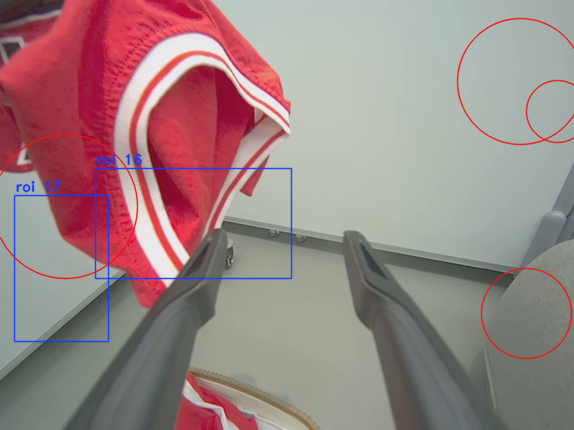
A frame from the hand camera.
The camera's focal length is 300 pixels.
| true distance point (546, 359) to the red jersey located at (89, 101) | 46.3 cm |
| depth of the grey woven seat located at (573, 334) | 29.5 cm |
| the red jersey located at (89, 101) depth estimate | 10.9 cm |
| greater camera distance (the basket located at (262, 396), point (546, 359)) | The basket located at (262, 396) |
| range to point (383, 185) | 72.6 cm |
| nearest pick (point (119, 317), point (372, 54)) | Point (372, 54) |
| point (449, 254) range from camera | 74.7 cm |
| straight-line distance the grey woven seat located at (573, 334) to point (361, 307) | 36.2 cm |
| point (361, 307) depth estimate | 8.7 cm |
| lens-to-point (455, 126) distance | 61.6 cm |
